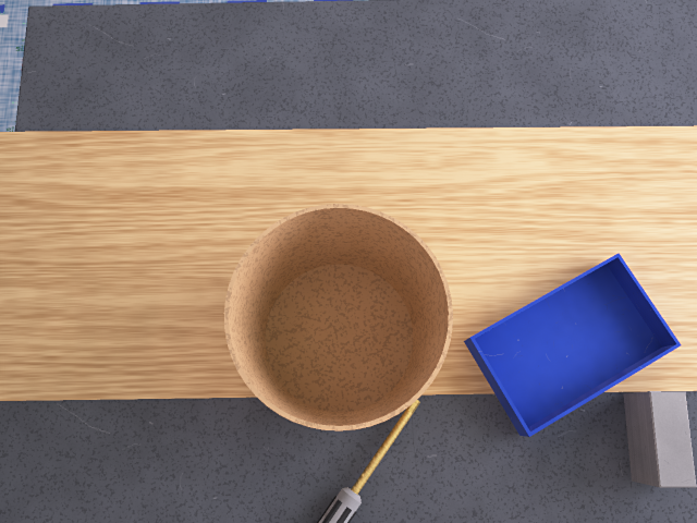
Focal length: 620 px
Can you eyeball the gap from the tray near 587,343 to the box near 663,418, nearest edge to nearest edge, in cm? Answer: 1.2
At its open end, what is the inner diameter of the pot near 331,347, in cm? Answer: 12.9
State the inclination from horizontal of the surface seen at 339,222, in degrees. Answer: 87
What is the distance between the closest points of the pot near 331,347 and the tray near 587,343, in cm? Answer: 3.4
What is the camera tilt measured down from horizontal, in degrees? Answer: 76
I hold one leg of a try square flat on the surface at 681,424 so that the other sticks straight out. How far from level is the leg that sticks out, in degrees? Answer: 90
